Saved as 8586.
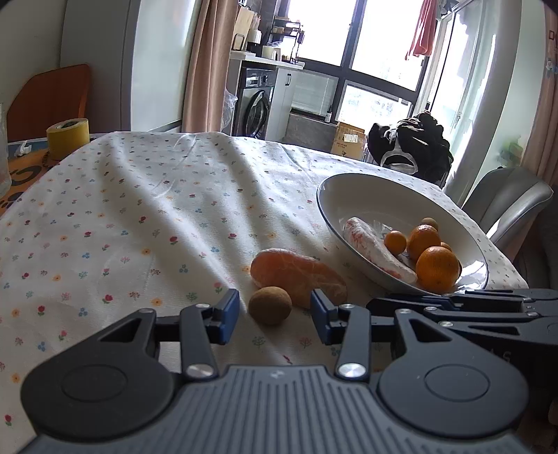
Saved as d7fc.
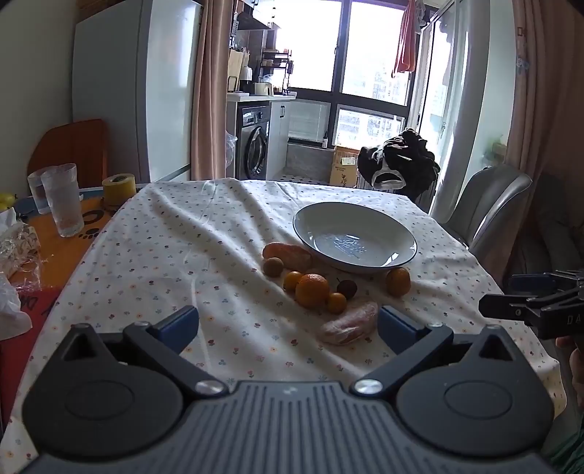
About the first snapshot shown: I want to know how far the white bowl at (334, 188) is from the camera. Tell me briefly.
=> The depth is 0.271 meters.
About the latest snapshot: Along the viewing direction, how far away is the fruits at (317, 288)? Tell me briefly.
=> It's roughly 0.309 meters from the lens.
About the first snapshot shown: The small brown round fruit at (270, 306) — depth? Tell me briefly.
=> Estimated at 0.158 meters.
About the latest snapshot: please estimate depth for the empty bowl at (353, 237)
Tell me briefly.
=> That's 0.471 meters.
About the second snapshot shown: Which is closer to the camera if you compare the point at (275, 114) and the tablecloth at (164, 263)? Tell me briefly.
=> Looks like the tablecloth at (164, 263).
